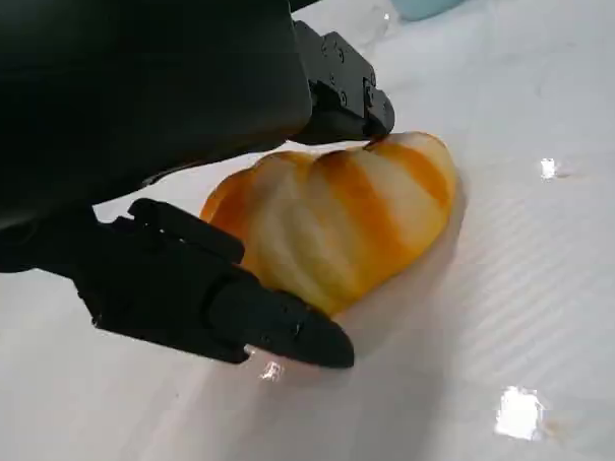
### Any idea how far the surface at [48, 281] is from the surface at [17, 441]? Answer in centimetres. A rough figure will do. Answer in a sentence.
distance from the surface at [48, 281] to the surface at [17, 441] is roughly 14 cm

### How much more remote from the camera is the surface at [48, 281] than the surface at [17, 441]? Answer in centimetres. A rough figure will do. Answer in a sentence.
From the viewpoint, the surface at [48, 281] is farther than the surface at [17, 441] by approximately 12 cm.

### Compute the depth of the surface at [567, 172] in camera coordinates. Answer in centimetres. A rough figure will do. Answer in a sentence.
From the look of it, the surface at [567, 172] is 14 cm from the camera.

